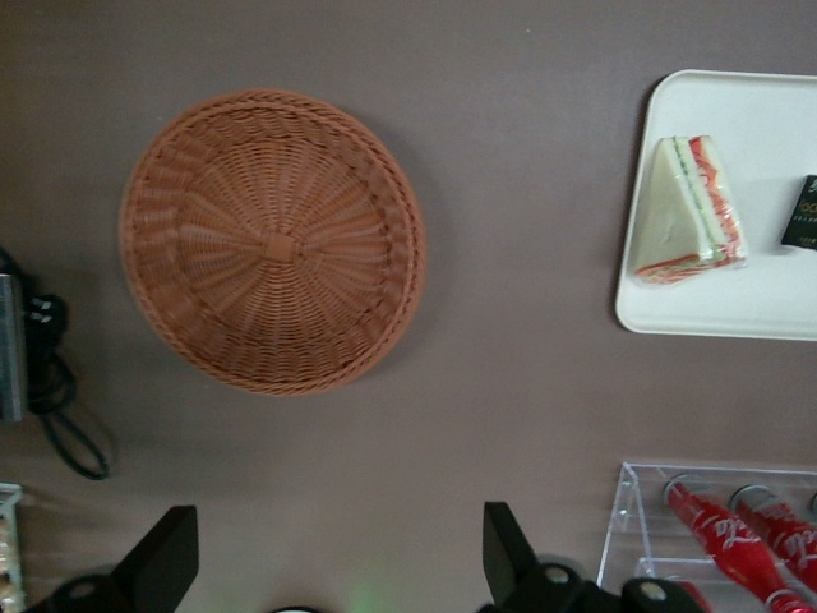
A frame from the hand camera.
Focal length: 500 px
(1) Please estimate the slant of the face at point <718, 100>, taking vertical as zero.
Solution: 90 deg
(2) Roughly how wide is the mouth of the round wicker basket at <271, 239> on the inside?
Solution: 0.28 m
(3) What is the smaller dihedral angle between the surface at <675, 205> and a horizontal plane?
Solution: 82 deg
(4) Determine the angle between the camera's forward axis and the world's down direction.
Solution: 15 deg
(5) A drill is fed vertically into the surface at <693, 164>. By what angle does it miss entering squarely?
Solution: 43 deg
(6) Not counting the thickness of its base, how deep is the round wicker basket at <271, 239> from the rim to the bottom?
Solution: 0.04 m
